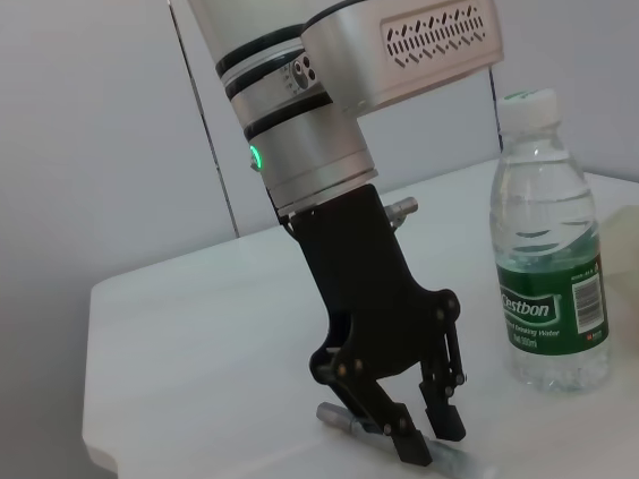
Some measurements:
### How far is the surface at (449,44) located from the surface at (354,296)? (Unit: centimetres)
Approx. 12.3cm.

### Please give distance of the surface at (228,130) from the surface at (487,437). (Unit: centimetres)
Approx. 59.2cm.

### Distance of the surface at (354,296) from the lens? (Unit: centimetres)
Approx. 33.1cm.

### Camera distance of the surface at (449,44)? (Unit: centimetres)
Approx. 28.8cm.

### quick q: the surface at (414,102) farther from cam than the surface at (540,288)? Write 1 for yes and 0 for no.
1

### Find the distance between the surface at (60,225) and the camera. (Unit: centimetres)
Approx. 84.6cm.

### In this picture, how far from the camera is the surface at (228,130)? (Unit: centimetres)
Approx. 88.0cm.

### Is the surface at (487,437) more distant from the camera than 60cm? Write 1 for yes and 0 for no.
0

